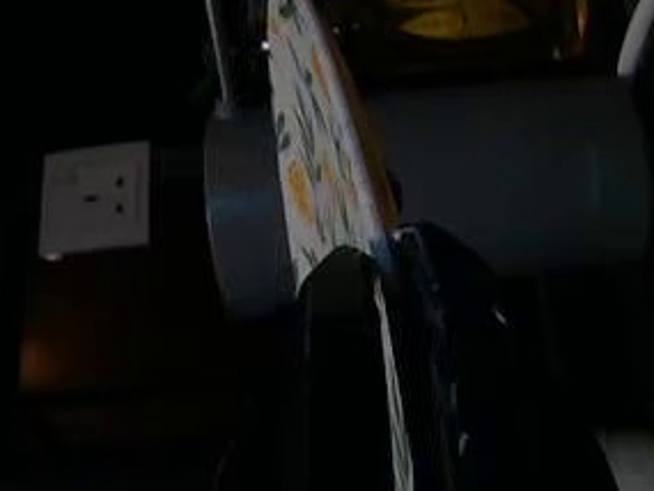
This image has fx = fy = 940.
front-most of point column 554, row 3, point column 636, row 136 = point column 636, row 136
depth reading for point column 609, row 237 (mm) = 498
point column 450, row 441 observed depth (mm) = 77
point column 366, row 258 depth (from camera) (mm) = 107
distance from camera to point column 308, row 186 (mm) = 171
camera-to-point column 549, row 177 distance (mm) = 509
